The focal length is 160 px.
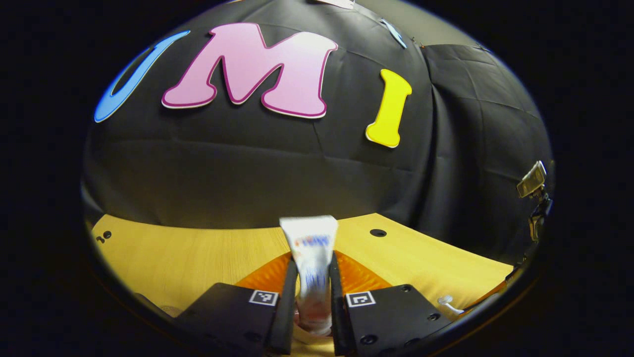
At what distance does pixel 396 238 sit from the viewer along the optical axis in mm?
383

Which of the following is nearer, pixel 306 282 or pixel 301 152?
pixel 306 282

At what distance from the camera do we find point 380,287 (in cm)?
7.2

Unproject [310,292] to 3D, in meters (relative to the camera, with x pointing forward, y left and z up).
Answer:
(0.102, 0.006, -0.103)

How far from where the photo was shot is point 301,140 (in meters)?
0.336

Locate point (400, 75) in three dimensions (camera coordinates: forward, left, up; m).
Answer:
(0.383, -0.298, 0.439)

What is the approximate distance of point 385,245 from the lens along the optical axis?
35.8 centimetres

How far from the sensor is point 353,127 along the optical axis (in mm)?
385

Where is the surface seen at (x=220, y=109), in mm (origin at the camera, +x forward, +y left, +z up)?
(230, 185, 160)

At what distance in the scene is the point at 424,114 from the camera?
506mm

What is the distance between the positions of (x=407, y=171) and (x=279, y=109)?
535mm

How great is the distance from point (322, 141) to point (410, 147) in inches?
15.32

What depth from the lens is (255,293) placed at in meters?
0.061

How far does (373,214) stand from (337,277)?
0.509m

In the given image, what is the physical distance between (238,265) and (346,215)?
1.214ft

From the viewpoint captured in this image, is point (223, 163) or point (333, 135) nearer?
point (223, 163)

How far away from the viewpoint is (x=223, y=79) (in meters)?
0.203

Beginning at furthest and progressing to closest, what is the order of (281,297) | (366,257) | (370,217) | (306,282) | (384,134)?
(370,217) → (384,134) → (366,257) → (306,282) → (281,297)

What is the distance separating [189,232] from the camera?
284mm

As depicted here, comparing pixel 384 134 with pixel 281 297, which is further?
pixel 384 134

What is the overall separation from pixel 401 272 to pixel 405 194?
45.8 cm

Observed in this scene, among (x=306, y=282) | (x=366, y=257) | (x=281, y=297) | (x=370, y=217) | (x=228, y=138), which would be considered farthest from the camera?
(x=370, y=217)

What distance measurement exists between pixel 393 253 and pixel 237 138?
0.452 meters
